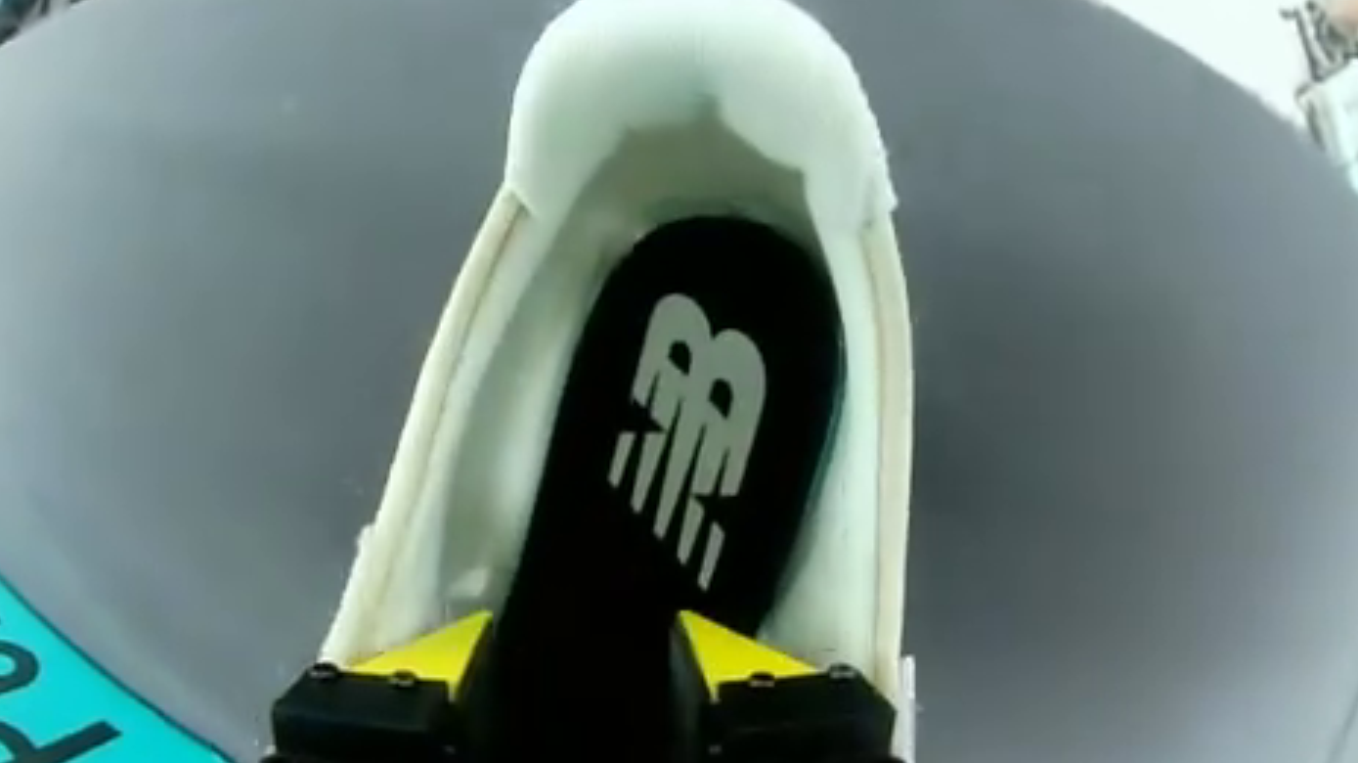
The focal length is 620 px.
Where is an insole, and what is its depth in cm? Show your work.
Location: (699, 397)
Endpoints: (523, 554), (760, 623)
Apparent span = √((760 - 523)² + (623 - 554)²) = 247 px
True span ≈ 5.4 cm
Distance from the camera = focal length · true span / apparent span = 620 · 5.4 / 247 = 13.6 cm
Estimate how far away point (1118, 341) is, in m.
0.146
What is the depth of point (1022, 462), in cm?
15.2
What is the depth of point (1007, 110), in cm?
15.6
